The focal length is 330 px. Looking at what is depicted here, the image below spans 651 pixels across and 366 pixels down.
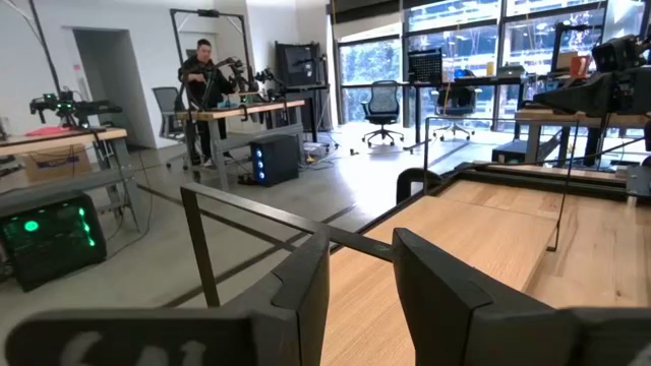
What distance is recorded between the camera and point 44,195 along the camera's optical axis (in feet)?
6.671

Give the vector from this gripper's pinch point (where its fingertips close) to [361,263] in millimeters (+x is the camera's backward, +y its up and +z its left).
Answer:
(-276, -72, -28)

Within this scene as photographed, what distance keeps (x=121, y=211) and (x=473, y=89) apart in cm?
405.9

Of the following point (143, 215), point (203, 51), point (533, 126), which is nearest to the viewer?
point (533, 126)

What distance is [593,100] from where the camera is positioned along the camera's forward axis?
485 millimetres

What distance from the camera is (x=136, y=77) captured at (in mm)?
4465

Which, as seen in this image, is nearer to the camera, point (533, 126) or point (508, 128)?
point (533, 126)

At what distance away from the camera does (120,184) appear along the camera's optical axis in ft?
9.121

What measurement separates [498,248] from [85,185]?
266.4cm

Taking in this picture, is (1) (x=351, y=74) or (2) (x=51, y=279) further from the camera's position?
(1) (x=351, y=74)

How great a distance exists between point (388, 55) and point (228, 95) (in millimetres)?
2720

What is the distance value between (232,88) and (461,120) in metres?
2.991

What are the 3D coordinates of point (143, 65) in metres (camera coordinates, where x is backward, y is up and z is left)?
(-4.491, 1.660, 2.544)

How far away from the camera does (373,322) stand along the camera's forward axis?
29.1 cm

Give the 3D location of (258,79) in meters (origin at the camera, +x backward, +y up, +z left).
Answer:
(-3.566, 1.154, 0.759)

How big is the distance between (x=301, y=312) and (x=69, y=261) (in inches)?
106.56

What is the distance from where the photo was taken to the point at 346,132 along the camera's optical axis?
5390mm

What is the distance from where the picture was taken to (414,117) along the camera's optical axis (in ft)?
15.738

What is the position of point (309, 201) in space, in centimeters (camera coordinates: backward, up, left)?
(-298.2, -14.1, 17.3)

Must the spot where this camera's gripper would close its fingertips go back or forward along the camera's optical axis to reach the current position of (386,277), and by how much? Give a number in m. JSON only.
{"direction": "forward", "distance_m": 0.248}

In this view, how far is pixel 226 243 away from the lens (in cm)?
234.4

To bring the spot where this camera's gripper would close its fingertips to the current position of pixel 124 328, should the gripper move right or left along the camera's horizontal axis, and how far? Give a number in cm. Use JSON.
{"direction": "left", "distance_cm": 3.3}

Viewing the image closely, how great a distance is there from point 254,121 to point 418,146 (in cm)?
223.8

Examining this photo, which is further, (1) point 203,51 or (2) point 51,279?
(1) point 203,51

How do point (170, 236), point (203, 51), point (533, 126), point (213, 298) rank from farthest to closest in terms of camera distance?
point (203, 51) → point (170, 236) → point (533, 126) → point (213, 298)

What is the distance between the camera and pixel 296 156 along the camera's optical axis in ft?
11.919

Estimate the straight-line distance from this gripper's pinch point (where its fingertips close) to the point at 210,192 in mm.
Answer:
163
